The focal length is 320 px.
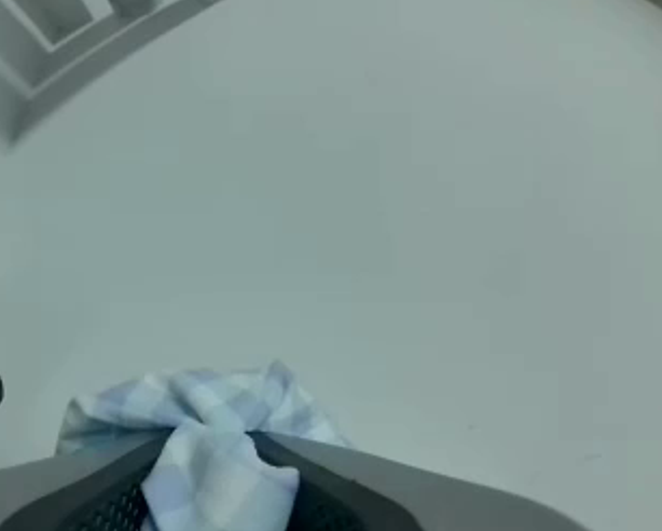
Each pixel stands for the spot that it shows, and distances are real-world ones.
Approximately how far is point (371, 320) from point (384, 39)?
593 mm

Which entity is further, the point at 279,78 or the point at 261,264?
the point at 279,78

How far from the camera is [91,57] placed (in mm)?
592

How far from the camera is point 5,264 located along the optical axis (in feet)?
1.469

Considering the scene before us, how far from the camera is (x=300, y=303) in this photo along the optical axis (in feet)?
1.667

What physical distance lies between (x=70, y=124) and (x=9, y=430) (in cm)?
69.0

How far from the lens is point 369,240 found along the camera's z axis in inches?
21.46

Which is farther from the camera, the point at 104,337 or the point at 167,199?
the point at 167,199

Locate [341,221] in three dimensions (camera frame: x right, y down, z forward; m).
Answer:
(0.019, -0.072, 0.547)

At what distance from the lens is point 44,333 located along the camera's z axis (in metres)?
0.434

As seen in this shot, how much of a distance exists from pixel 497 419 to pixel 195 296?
1.722 feet

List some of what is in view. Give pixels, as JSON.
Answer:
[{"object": "cloth", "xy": [212, 516]}]

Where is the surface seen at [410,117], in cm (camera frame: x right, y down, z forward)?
(16.1, -27.4, 61.5)

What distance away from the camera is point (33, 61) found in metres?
0.541

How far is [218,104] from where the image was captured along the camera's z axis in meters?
0.581

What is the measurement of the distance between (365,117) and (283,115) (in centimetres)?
15.3

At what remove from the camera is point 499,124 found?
2.093 ft
